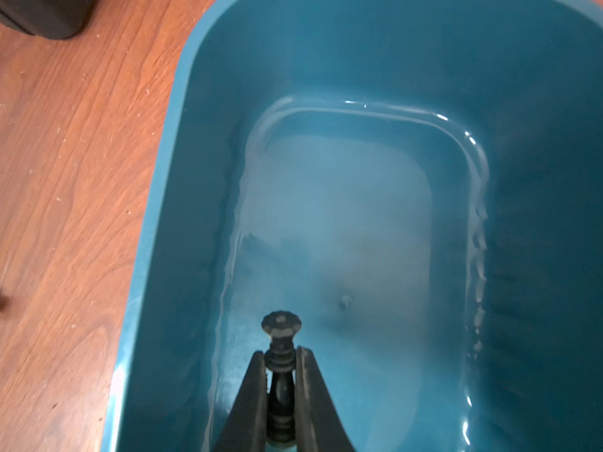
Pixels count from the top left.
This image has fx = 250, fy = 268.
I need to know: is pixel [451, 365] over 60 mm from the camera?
Yes
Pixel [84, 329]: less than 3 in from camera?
No
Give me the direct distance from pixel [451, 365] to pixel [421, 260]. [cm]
5.3 cm
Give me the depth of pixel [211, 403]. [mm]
134 mm
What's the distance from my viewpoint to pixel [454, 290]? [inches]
5.6 in
